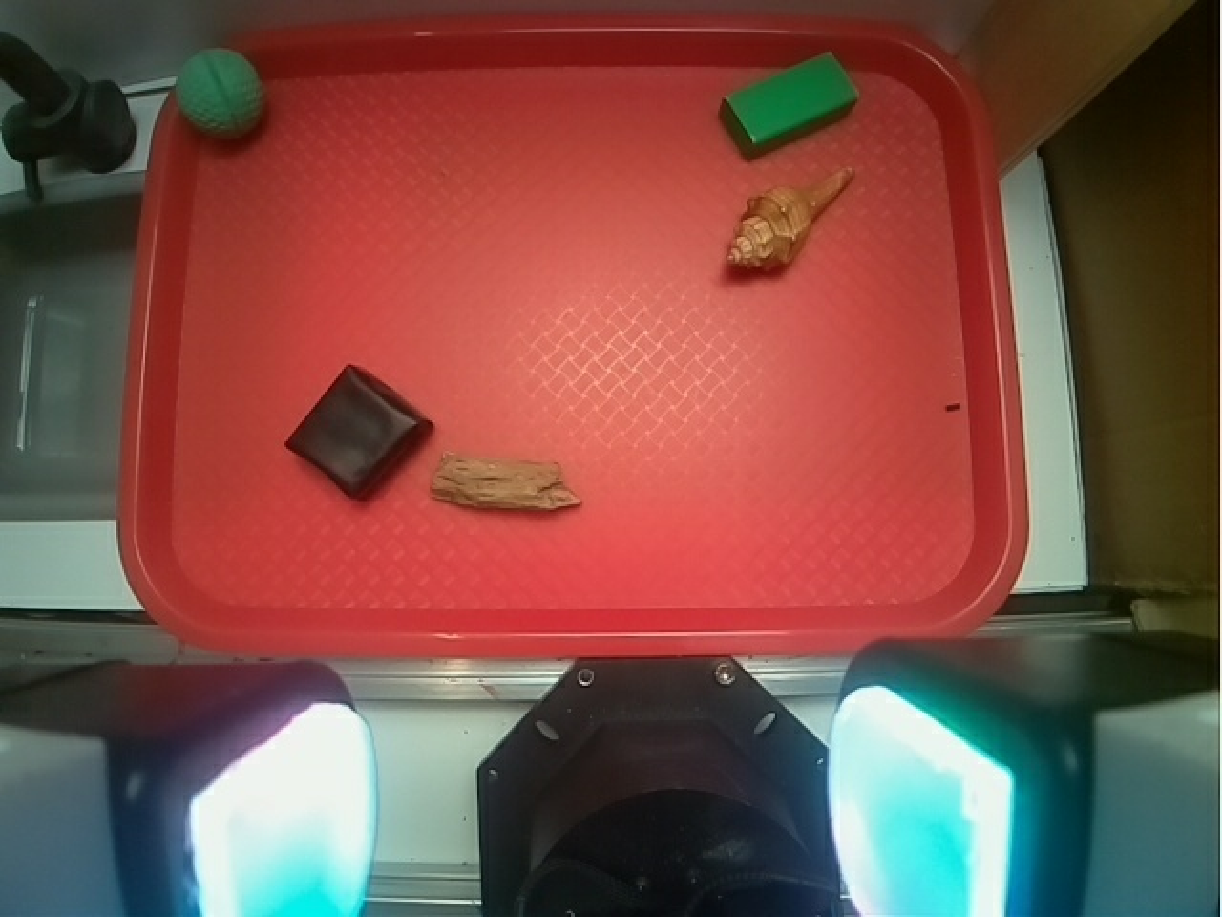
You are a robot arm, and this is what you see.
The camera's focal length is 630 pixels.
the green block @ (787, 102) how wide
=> approx. 3 cm
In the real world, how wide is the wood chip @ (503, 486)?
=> approx. 2 cm
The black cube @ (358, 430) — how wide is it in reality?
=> approx. 4 cm
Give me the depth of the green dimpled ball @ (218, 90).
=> approx. 28 cm
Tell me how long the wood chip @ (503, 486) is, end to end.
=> approx. 6 cm
